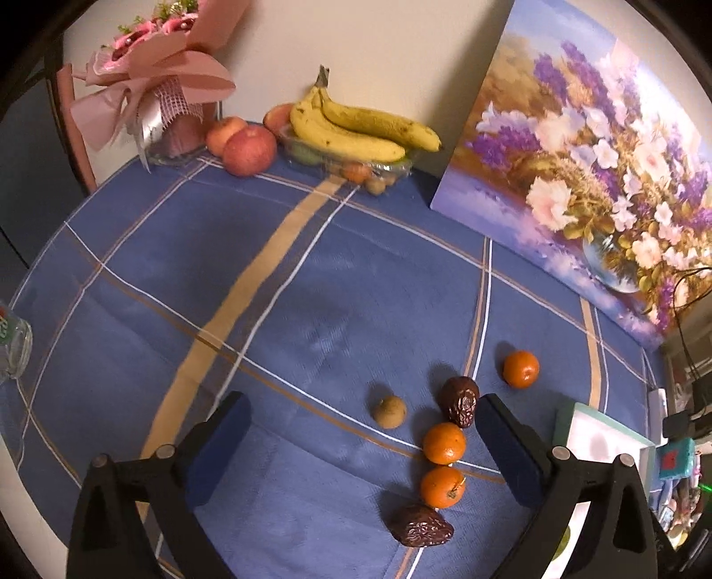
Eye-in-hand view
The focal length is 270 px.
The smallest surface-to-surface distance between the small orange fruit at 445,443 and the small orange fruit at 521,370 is 8 cm.
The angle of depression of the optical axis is 56 degrees.
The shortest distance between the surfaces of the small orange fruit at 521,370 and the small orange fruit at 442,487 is 10 cm.
